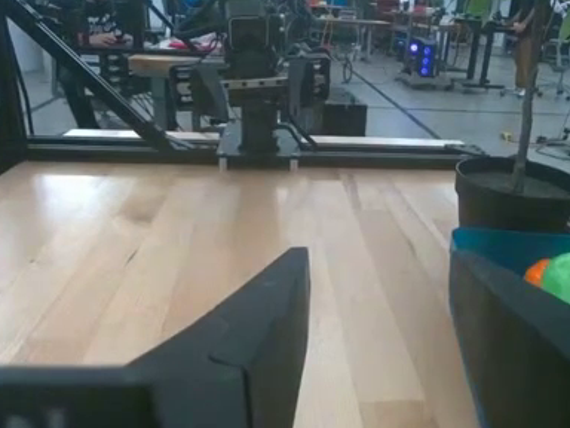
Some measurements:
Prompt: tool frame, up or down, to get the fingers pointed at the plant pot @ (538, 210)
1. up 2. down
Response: 2

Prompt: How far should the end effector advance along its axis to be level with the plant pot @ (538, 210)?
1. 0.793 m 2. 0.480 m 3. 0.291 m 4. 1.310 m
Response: 3

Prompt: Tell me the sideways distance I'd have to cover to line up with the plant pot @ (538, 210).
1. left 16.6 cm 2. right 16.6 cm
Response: 2

